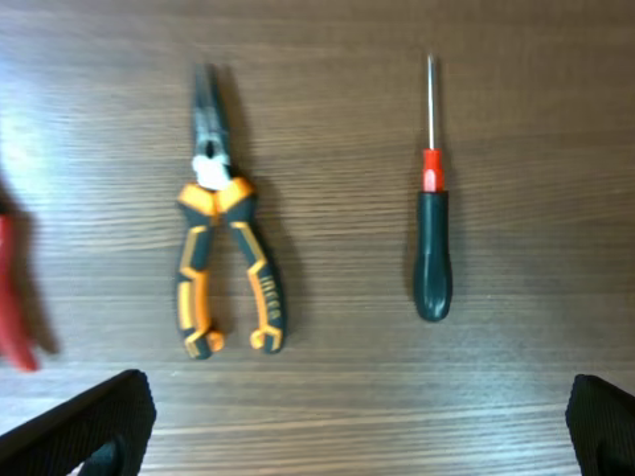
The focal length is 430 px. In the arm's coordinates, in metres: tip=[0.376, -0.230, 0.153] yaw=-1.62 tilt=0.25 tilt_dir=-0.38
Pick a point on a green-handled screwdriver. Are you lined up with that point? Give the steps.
Green-handled screwdriver: pixel (434, 278)
Going straight down, the gripper lands at: (340, 241)
Gap right in the picture ≈ 0.053 m
Gap up in the picture ≈ -0.017 m
Picture right, in the arm's axes = (cos(yaw), sin(yaw)) = (cos(-1.62), sin(-1.62)) = (-0.049, -0.999)
Picture up, in the arm's axes = (-sin(yaw), cos(yaw)) = (0.999, -0.049)
Move = gap right * picture right + gap up * picture up = 0.053 * (-0.049, -0.999) + (-0.017) * (0.999, -0.049) = (-0.020, -0.052) m
Goal = tip + move = (0.376, -0.230) + (-0.020, -0.052) = (0.356, -0.282) m
Length of the move = sqrt((-0.020)^2 + (-0.052)^2) = 0.056 m
Lined up (within 0.02 m)? 0.056 >= 0.02, so no
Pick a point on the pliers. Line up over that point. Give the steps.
Pliers: pixel (220, 196)
Going straight down, the gripper lands at: (340, 241)
Gap right in the picture ≈ -0.065 m
Gap up in the picture ≈ 0.029 m
Picture right, in the arm's axes = (cos(yaw), sin(yaw)) = (cos(-1.62), sin(-1.62)) = (-0.049, -0.999)
Picture up, in the arm's axes = (-sin(yaw), cos(yaw)) = (0.999, -0.049)
Move = gap right * picture right + gap up * picture up = -0.065 * (-0.049, -0.999) + 0.029 * (0.999, -0.049) = (0.032, 0.064) m
Goal = tip + move = (0.376, -0.230) + (0.032, 0.064) = (0.408, -0.166) m
Length of the move = sqrt(0.032^2 + 0.064^2) = 0.072 m
Lined up before moving (within 0.02 m)? 0.072 >= 0.02, so no
